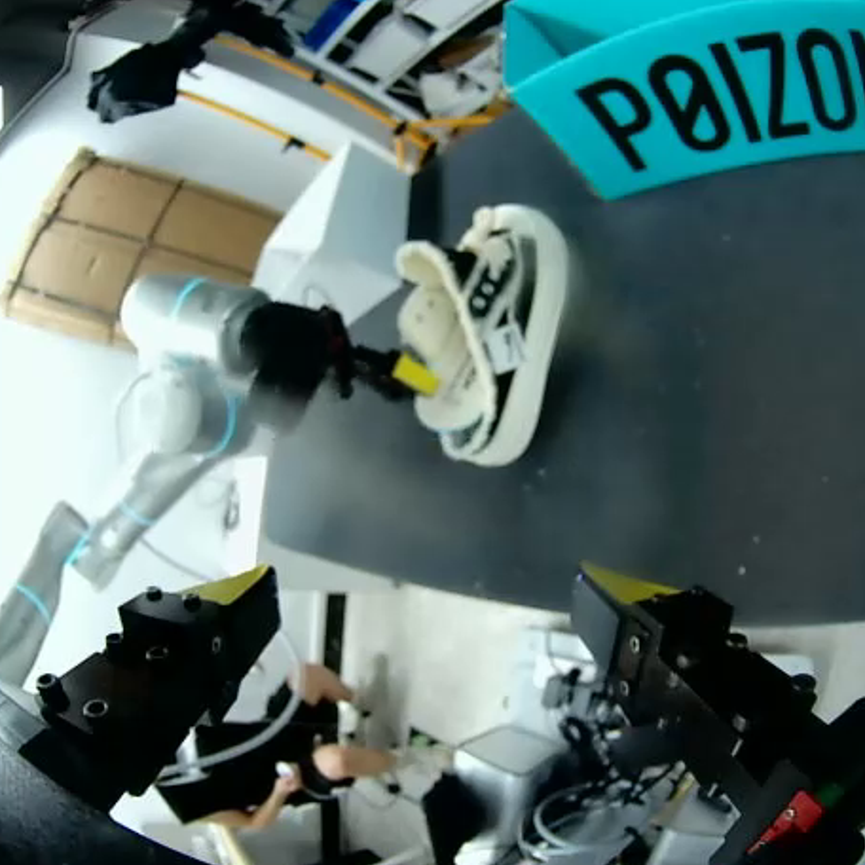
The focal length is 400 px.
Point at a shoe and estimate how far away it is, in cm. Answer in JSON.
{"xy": [478, 319], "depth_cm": 30.0}
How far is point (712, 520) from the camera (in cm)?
21.0
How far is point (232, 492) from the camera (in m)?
1.47
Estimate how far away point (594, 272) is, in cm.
32.1
